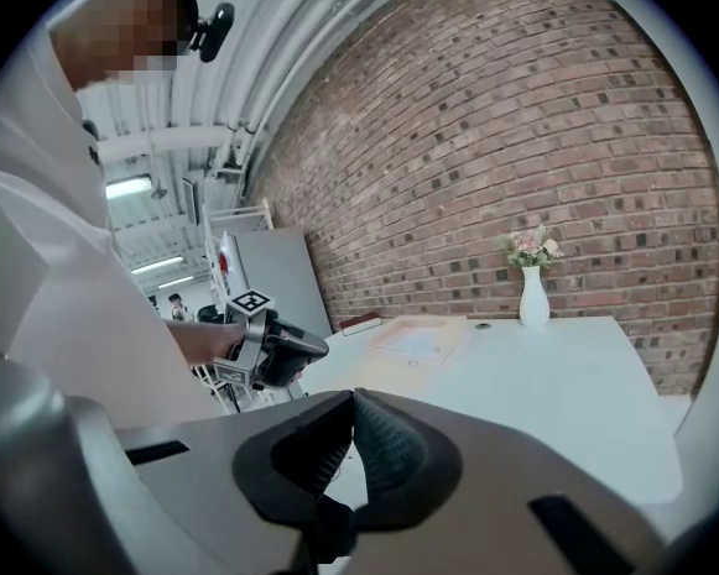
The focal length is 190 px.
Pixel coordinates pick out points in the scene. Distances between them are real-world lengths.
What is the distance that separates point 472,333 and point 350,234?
93.8 cm

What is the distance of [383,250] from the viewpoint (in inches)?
43.27

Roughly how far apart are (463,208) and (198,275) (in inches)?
225.79

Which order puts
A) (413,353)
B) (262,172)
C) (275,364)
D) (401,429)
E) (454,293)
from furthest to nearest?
(262,172) > (454,293) > (413,353) > (275,364) > (401,429)

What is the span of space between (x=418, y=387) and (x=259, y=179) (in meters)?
2.836

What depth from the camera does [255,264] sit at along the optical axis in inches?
48.41

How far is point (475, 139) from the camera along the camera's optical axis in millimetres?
603

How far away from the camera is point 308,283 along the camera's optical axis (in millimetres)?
1516

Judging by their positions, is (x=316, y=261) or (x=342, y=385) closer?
(x=342, y=385)

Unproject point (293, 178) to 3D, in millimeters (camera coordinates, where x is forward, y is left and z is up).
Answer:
(1562, 602, 1028)

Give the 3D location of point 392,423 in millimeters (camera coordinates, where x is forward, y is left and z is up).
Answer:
(71, -15, -59)

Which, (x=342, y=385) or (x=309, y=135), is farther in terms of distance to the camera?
(x=309, y=135)

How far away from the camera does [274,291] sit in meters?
1.300

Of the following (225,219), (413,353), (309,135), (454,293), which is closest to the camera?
(413,353)

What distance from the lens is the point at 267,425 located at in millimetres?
59

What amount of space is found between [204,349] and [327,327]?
1363mm

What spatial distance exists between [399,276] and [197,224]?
12.654ft

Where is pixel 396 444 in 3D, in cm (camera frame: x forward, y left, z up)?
(6.6, -1.7, -6.8)

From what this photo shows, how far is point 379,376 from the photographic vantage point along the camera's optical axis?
59.8cm

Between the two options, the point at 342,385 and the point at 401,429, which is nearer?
the point at 401,429

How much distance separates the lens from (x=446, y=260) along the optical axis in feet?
2.794

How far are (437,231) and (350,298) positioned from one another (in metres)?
0.804

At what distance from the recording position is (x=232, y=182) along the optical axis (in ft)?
7.012
